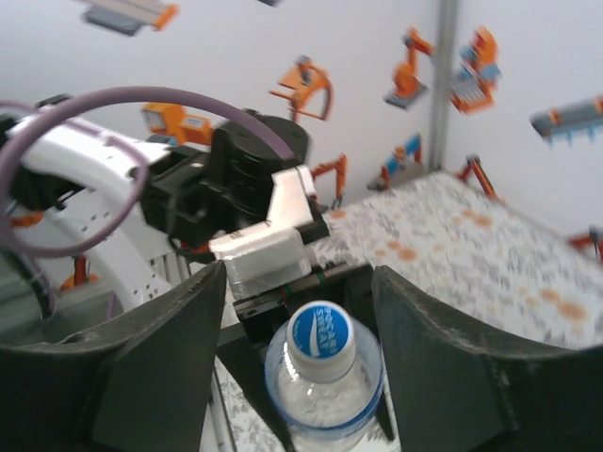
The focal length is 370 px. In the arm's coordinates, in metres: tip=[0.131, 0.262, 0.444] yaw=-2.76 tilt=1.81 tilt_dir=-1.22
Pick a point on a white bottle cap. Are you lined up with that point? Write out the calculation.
White bottle cap: at (321, 343)
Spot straight below the gripper: (306, 312)
Error right in the image ≈ 0.006 m
Error up in the image ≈ -0.012 m
Image right, in the arm's axes = (cos(yaw), sin(yaw)) = (cos(-2.76), sin(-2.76)) = (-0.928, -0.372)
Image up, in the arm's axes = (-sin(yaw), cos(yaw)) = (0.372, -0.928)
Move = error right × image right + error up × image up = 0.006 × (-0.928, -0.372) + (-0.012) × (0.372, -0.928) = (-0.010, 0.009) m
Target = tip + move = (0.131, 0.262) + (-0.010, 0.009) = (0.121, 0.271) m
Distance to move = √((-0.010)² + 0.009²) = 0.013 m
Lined up (within 0.02 m)? 0.013 < 0.02, so yes
